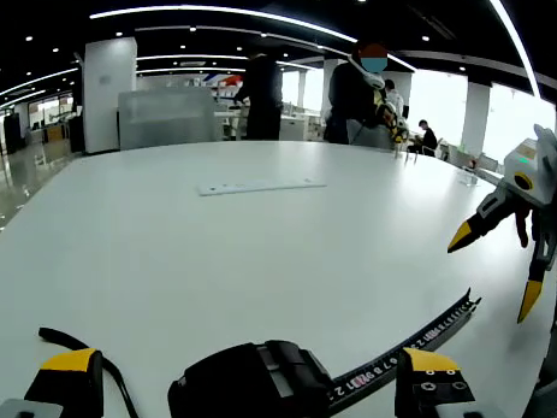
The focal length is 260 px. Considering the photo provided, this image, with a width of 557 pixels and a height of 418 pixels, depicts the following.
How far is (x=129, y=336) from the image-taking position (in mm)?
175

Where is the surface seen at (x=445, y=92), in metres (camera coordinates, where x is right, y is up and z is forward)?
(3.424, 2.517, 4.063)

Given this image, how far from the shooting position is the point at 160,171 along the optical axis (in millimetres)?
615

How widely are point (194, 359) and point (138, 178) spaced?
51.9 centimetres

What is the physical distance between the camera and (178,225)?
36.5cm

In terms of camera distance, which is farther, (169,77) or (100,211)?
(169,77)

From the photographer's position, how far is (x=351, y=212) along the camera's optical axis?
475 mm

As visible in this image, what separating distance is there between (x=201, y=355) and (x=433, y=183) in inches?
37.52

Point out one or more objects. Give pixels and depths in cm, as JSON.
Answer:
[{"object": "case", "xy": [253, 407], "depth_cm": 7.7}]

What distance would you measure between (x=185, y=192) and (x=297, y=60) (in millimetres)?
5856

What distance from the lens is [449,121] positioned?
4163 mm

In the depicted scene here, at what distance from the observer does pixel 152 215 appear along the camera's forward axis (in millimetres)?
390

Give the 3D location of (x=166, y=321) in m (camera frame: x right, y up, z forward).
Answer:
(-0.101, -0.099, 0.200)

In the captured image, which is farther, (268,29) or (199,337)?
(268,29)

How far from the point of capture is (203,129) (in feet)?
3.499

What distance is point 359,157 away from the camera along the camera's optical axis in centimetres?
104.5

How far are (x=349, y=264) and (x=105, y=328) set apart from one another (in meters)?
0.288

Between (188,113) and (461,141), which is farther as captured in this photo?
(461,141)
